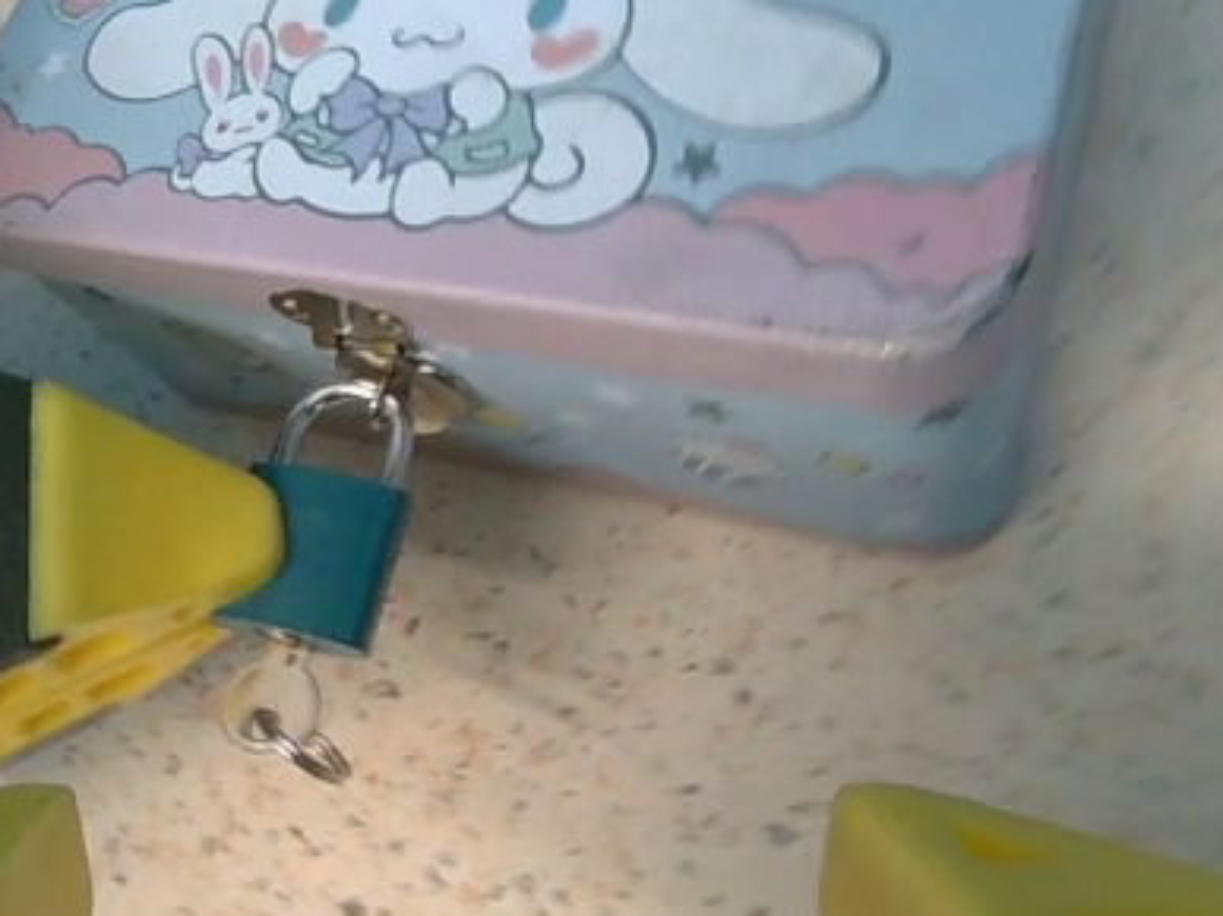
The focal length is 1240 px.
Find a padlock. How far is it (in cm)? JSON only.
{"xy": [339, 541], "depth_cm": 17.8}
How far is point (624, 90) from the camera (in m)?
0.16
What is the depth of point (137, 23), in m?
0.21
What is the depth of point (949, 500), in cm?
17.1
